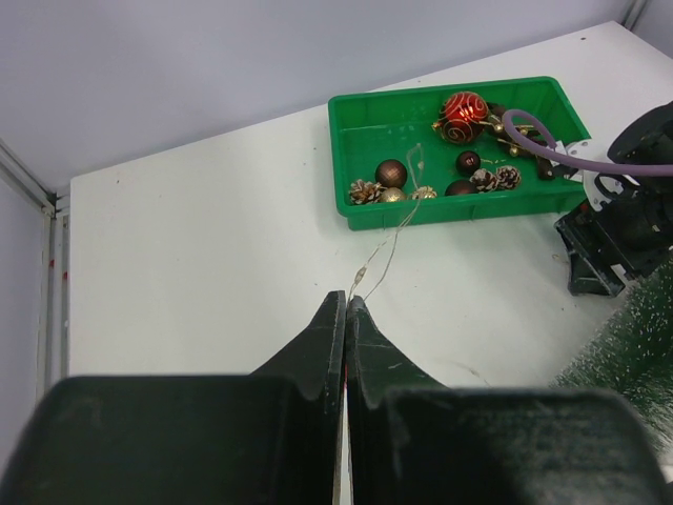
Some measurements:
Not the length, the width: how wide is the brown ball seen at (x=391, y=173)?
about 4.6 cm

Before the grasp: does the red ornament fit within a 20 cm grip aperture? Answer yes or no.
yes

